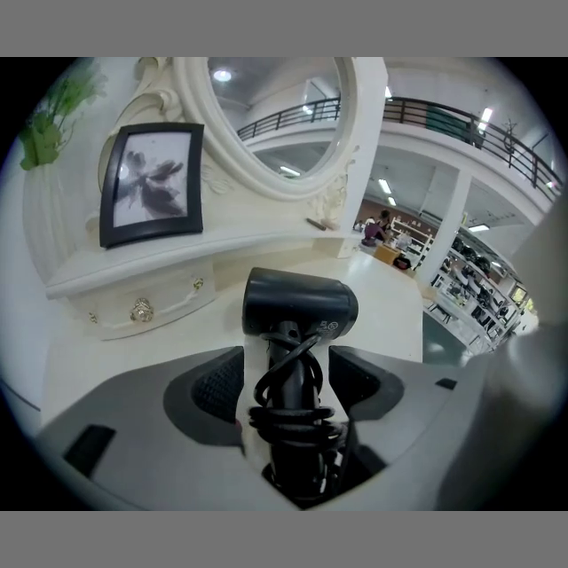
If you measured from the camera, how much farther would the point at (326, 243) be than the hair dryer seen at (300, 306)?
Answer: 0.318 meters.
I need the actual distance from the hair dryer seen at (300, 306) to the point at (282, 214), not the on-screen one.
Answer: 0.279 meters.
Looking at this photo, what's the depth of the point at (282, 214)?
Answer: 0.315 meters.
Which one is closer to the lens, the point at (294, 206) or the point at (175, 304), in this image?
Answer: The point at (175, 304).
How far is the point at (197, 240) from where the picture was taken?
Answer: 0.117 meters.
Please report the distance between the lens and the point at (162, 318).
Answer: 0.116 meters.
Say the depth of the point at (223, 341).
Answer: 0.132 meters.
